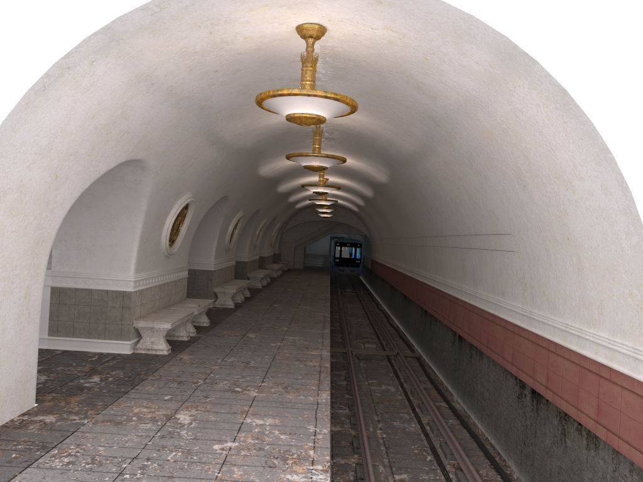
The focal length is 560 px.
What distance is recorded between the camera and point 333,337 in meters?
16.9

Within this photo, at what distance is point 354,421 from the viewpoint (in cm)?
896

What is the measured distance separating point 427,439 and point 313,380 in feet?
7.95

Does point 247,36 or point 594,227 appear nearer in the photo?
point 594,227

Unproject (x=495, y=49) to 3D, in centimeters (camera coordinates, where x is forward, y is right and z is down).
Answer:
(454, 141, -156)

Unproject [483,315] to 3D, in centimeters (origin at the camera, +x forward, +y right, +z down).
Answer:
(909, 264, 121)

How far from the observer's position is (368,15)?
16.3 feet

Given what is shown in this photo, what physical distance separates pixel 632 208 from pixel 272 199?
1608cm

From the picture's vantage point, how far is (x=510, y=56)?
448 centimetres

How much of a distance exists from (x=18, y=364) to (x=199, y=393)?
2057mm

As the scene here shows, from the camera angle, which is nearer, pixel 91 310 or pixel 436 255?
pixel 91 310

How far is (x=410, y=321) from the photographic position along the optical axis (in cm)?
1749

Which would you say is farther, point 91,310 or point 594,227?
point 91,310

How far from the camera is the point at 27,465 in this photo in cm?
448

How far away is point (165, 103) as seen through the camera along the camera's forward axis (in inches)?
251

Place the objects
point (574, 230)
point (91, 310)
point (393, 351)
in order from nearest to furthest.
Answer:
point (574, 230), point (91, 310), point (393, 351)

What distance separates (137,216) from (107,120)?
118 inches

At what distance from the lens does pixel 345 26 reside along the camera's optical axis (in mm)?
5304

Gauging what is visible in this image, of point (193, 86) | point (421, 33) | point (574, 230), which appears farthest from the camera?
point (193, 86)

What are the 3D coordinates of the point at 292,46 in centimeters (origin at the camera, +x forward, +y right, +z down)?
(596, -31, -208)

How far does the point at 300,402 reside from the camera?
662 centimetres

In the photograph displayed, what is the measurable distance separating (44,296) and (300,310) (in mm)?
7479

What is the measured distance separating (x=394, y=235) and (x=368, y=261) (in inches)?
606
